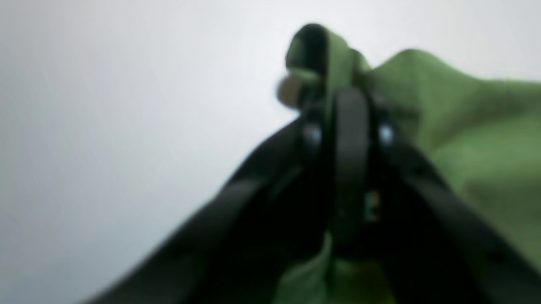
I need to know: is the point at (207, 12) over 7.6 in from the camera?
No.
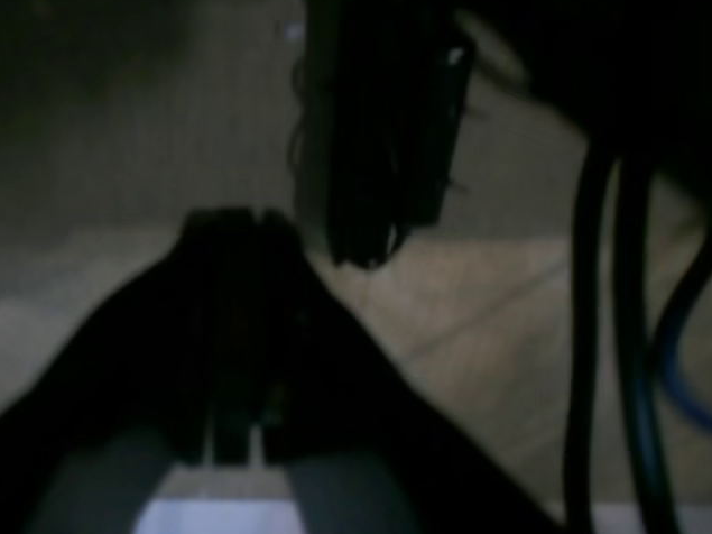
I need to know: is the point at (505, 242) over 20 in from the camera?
Yes.
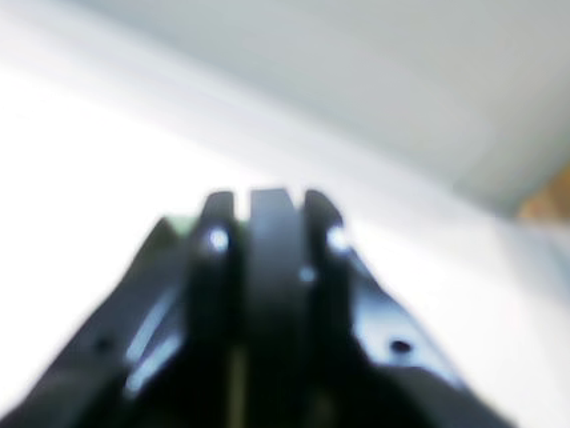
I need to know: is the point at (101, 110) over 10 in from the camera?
Yes.
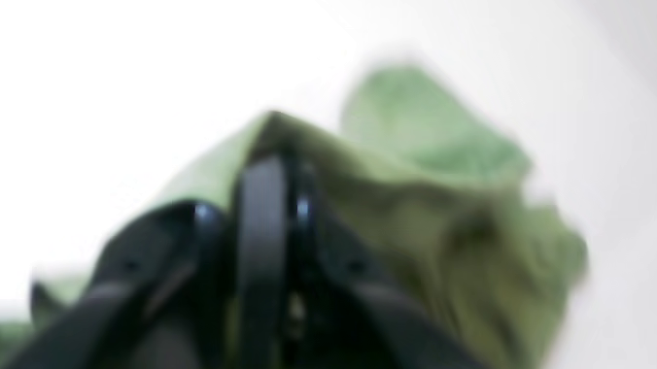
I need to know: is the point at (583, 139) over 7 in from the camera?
Yes.
